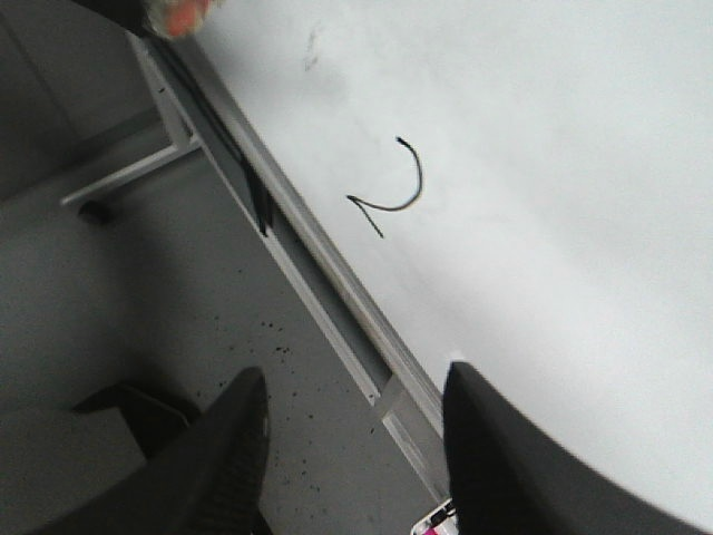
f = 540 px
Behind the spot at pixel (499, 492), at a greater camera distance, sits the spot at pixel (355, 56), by 9.5 inches.
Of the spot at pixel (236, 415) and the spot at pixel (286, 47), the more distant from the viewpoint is the spot at pixel (286, 47).
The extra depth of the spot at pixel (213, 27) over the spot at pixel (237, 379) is 11.9 inches.
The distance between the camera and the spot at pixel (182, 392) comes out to 45.5 inches.
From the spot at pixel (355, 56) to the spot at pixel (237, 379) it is 10.2 inches.
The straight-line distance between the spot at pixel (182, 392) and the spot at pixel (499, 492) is 46.2 inches.
